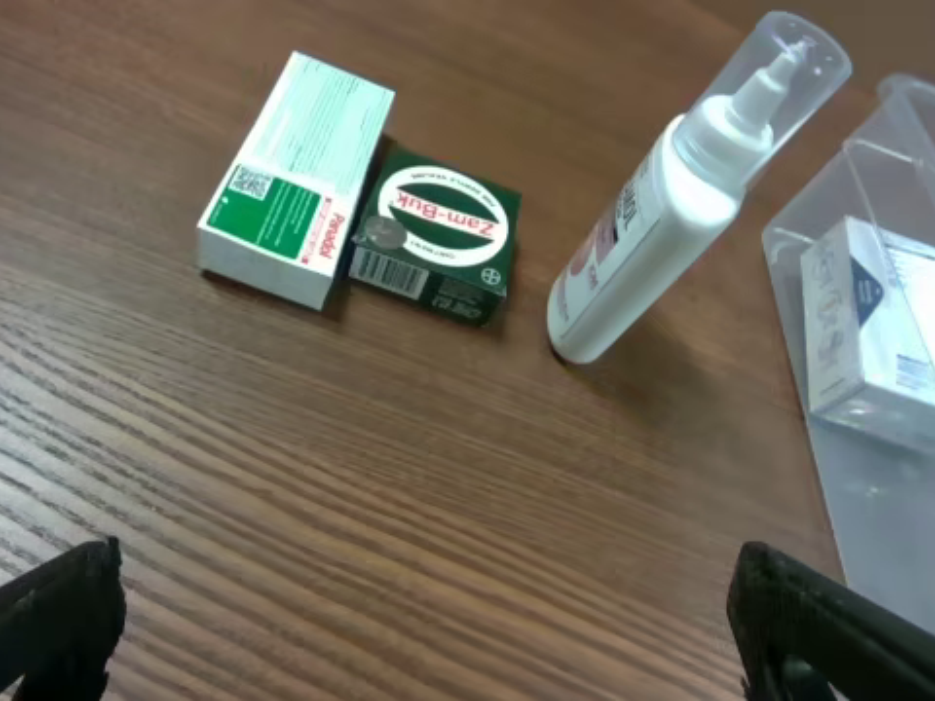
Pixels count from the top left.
Operator: Determine how far the end effector tips are from the white-and-green box @ <279, 215>. Answer in cm. Roughly is fine. Number only.
Robot: 17
Operator: Which of these is nearer to the robot's fingertips: the white spray bottle or the green Zam-Buk box @ <435, 234>?
Robot: white spray bottle
